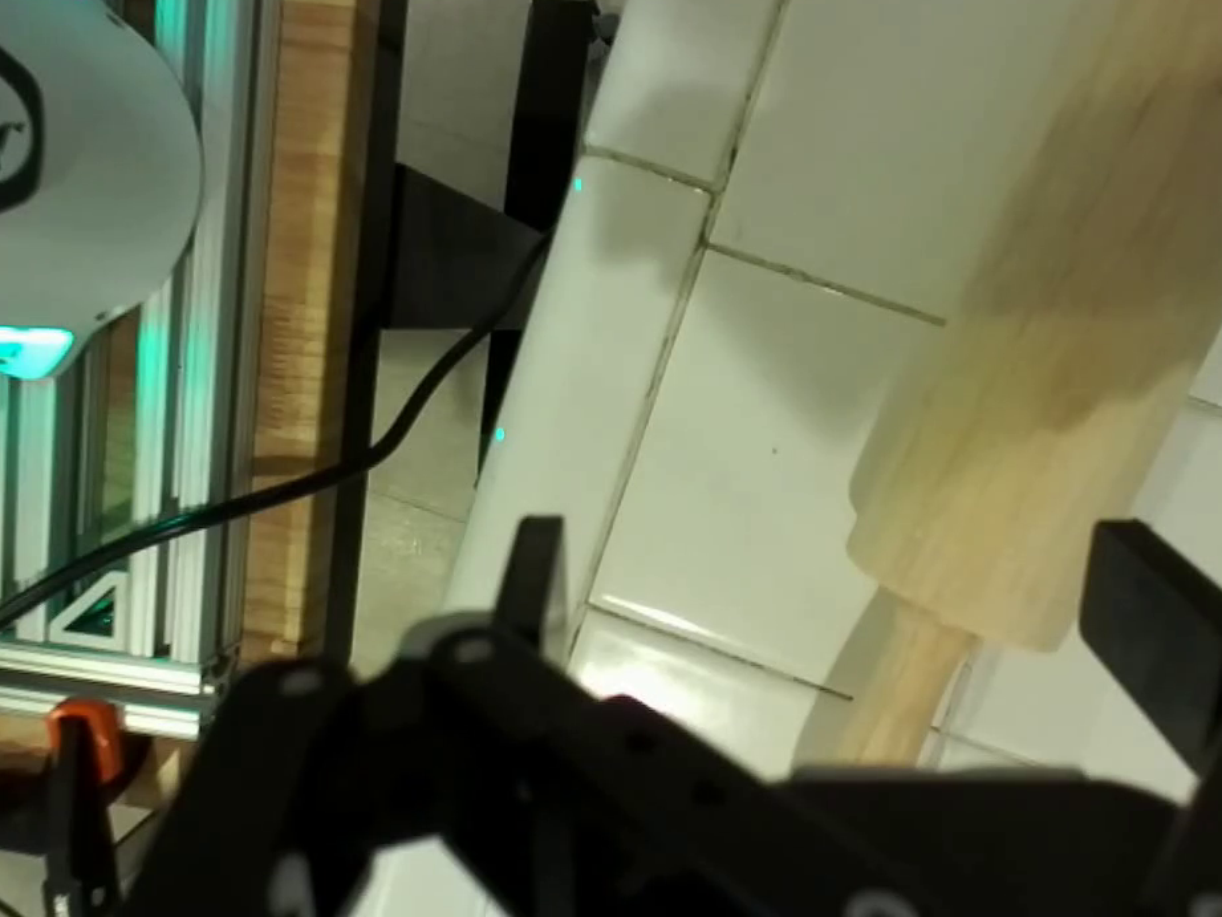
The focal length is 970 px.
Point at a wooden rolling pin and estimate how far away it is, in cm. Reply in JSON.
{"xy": [1070, 361], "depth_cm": 21.1}
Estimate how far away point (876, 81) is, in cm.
26.2
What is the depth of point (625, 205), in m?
0.27
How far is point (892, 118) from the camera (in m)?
0.26
